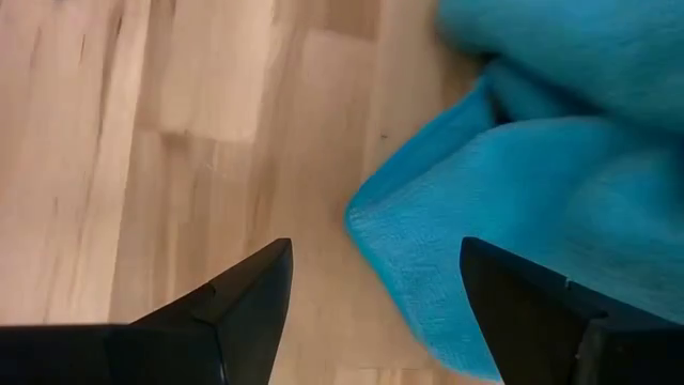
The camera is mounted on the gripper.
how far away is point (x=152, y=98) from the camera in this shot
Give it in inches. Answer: In camera coordinates, point (x=152, y=98) has a depth of 5.0 inches.
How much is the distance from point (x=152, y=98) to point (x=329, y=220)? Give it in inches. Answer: As the crow flies, point (x=152, y=98) to point (x=329, y=220) is 3.2 inches.
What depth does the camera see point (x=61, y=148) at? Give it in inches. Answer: Point (x=61, y=148) is at a depth of 4.8 inches.
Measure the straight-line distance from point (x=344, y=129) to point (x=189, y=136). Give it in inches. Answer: From point (x=344, y=129) to point (x=189, y=136) it is 2.4 inches.
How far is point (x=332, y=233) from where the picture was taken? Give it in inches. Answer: Point (x=332, y=233) is at a depth of 5.6 inches.
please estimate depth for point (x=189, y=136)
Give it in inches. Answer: Point (x=189, y=136) appears at a camera distance of 5.1 inches.
